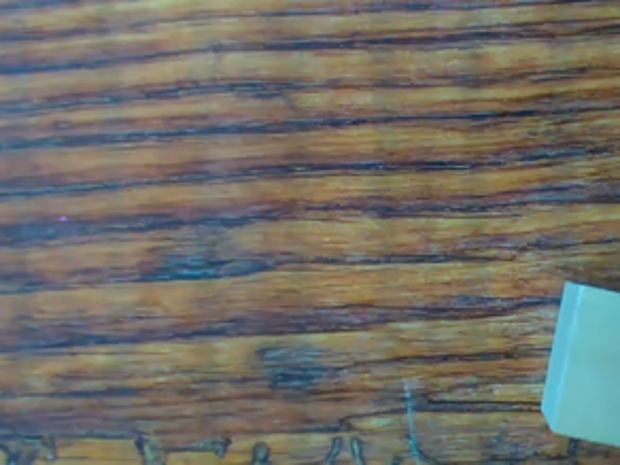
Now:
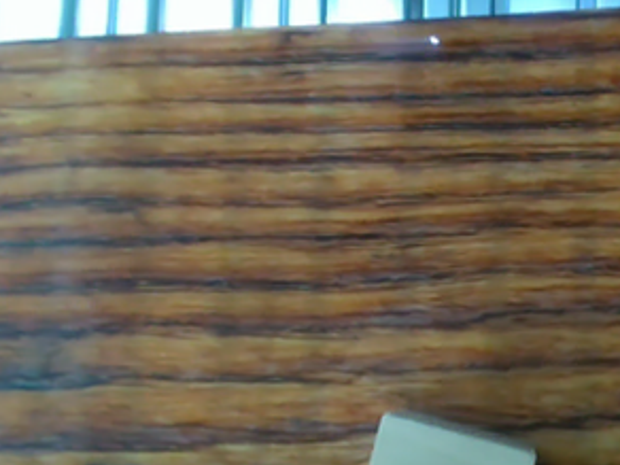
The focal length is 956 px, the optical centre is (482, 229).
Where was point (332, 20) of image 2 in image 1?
out of view
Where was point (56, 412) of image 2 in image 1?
[224, 300]
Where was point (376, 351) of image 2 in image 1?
[538, 227]
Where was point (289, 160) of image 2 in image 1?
[438, 37]
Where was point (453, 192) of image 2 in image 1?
[606, 64]
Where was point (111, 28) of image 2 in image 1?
out of view
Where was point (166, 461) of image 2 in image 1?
[339, 342]
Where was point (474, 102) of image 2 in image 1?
out of view
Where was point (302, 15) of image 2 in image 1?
out of view
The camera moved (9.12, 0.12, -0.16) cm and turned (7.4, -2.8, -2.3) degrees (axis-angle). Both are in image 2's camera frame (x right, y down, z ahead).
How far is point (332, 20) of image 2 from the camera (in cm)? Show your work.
Same point in image 1: out of view, so can't triangulate
Depth ≈ 44.5 cm
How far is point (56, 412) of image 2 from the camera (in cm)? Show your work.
Same point in image 1: (224, 300)
Lens distortion: small
Without the rotation = (224, 300) rotated by (-7.4, 2.8, 2.3) degrees = (264, 415)
Parallax in x = 264 − 56 = 208 px
Pixels from centre = 264 − 482 = -218 px
Depth = (focal length × move right − pixels from centre × move ahead) / parallax = (956 × 9.12 − (-218) × (-0.16)) / 208 = (8718.72 − 34.88) / 208 = 8683.84 / 208 = 41.7 cm
